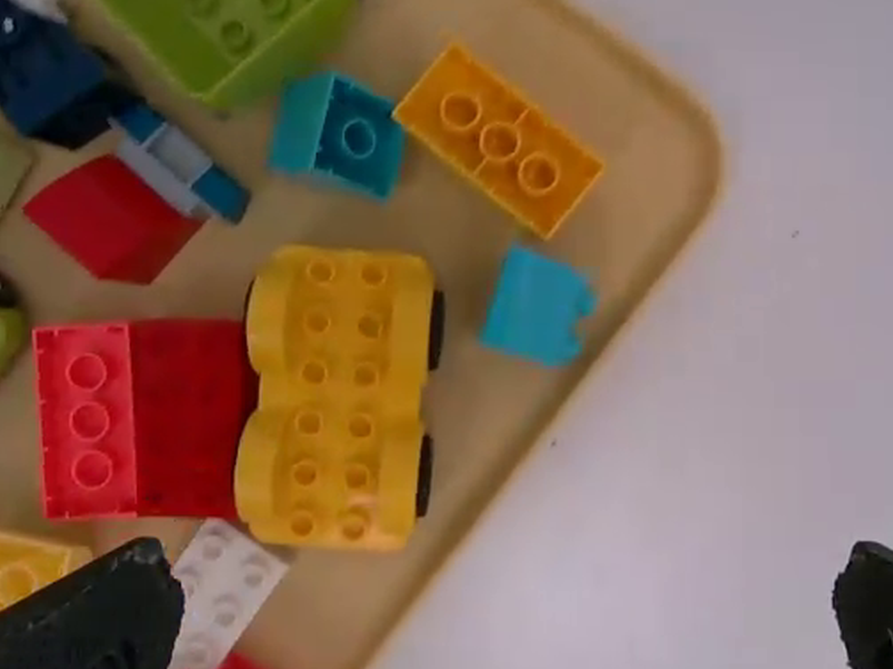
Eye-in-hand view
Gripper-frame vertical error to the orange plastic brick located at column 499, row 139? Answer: up: 3 centimetres
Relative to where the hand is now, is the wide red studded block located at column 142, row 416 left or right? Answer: left
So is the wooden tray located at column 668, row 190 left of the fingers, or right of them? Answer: right
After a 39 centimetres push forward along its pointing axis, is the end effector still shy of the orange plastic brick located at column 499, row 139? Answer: no
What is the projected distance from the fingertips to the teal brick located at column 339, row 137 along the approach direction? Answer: 15 centimetres
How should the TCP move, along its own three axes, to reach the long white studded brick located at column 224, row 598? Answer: left: 9 centimetres; down: 11 centimetres; forward: 10 centimetres
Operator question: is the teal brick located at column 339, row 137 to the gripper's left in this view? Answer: yes
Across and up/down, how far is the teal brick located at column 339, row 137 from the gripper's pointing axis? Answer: left: 5 centimetres; up: 3 centimetres
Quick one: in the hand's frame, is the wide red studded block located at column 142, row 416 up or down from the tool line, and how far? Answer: down: 5 centimetres
